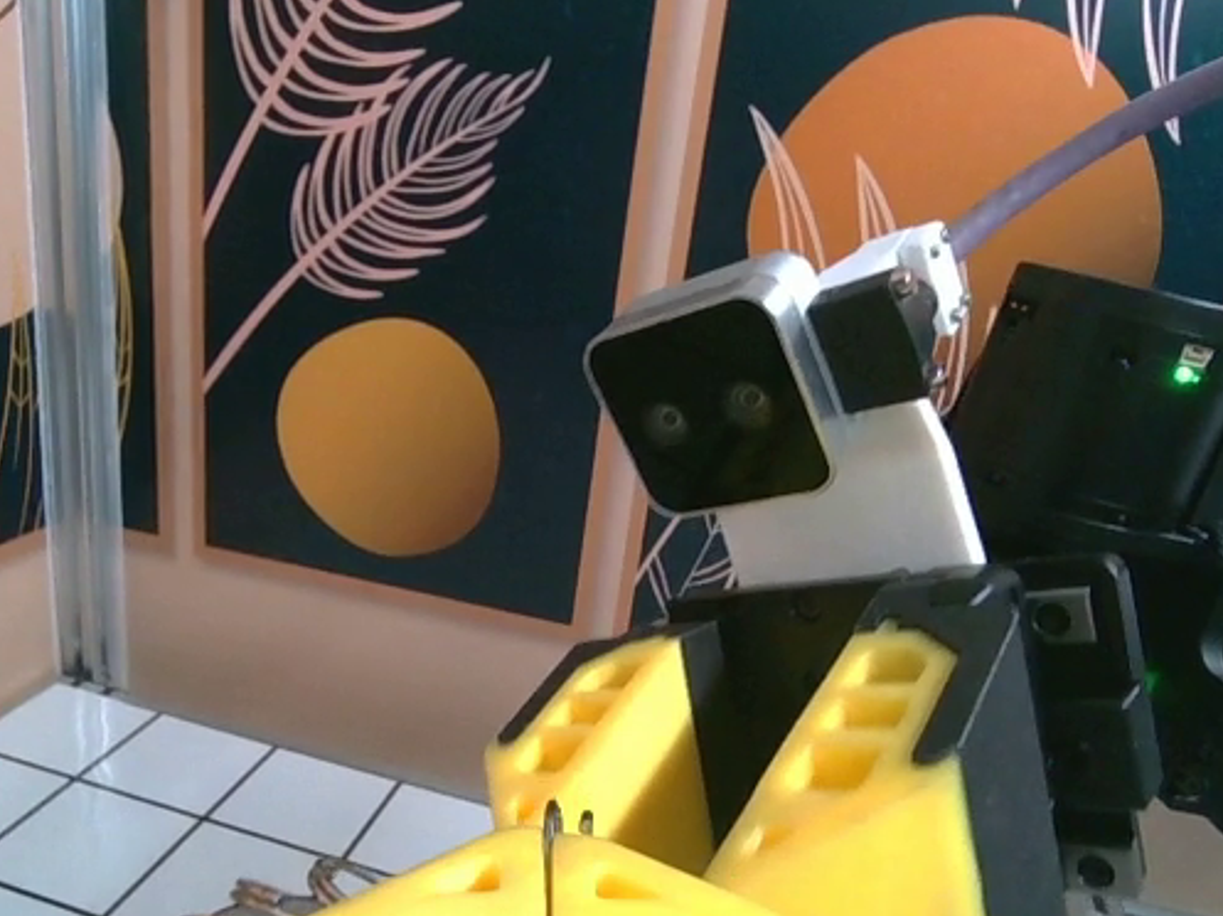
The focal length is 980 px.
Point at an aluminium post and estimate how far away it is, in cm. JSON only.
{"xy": [72, 304], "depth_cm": 72.5}
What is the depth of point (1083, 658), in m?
0.168
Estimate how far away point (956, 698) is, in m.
0.134
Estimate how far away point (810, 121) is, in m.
0.578
